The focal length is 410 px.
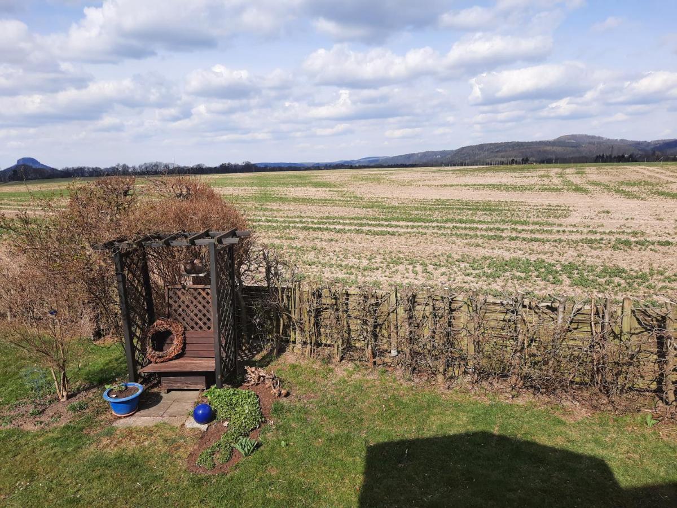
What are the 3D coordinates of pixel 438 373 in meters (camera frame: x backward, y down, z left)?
(-8.19, 2.42, -2.02)

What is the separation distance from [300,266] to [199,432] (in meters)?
11.2

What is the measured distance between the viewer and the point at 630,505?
5.09 meters

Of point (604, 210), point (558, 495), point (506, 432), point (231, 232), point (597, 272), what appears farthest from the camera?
point (604, 210)

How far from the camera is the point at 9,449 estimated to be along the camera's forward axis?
6523 mm

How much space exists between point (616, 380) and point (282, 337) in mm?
6690

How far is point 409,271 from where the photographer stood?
54.1 feet

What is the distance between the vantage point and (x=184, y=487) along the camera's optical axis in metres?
5.62

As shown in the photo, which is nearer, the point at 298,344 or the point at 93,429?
the point at 93,429

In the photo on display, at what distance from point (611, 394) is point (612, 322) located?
1.27 m

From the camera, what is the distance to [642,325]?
6.70 meters

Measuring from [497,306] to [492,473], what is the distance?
2863 millimetres

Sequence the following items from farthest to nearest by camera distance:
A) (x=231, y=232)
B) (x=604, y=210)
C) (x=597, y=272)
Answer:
(x=604, y=210) → (x=597, y=272) → (x=231, y=232)

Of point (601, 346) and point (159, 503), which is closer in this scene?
point (159, 503)

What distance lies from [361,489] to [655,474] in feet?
13.3

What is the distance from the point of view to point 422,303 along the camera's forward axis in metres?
8.00

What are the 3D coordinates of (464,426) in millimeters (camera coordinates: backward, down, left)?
(-6840, 2906, -2126)

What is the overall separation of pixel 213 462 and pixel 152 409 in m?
2.22

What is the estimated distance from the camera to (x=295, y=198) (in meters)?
46.6

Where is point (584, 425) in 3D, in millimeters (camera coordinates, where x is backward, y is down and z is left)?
(-6688, 2832, -4059)

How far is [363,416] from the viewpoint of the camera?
7254 mm

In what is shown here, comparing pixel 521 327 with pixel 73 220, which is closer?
pixel 521 327

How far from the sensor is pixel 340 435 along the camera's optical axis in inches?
265
